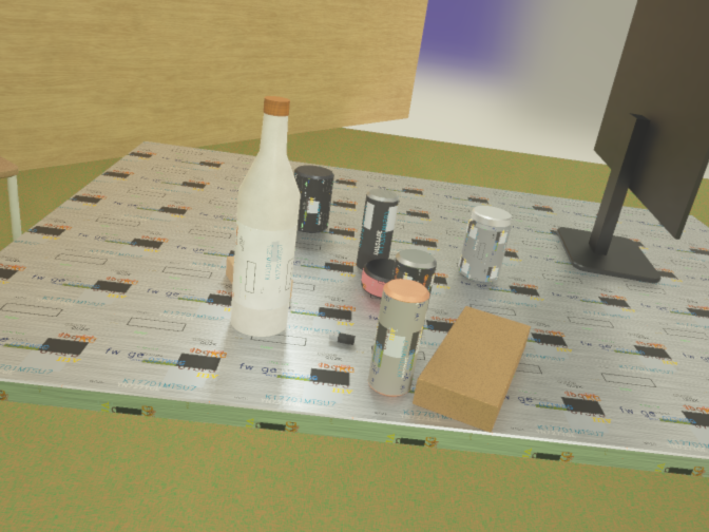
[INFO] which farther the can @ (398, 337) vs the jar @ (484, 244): the jar
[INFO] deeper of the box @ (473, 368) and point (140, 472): point (140, 472)
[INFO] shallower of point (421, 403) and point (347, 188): point (421, 403)
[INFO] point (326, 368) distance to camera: 0.788 m
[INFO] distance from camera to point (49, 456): 1.610 m
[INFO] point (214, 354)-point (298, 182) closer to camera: point (214, 354)
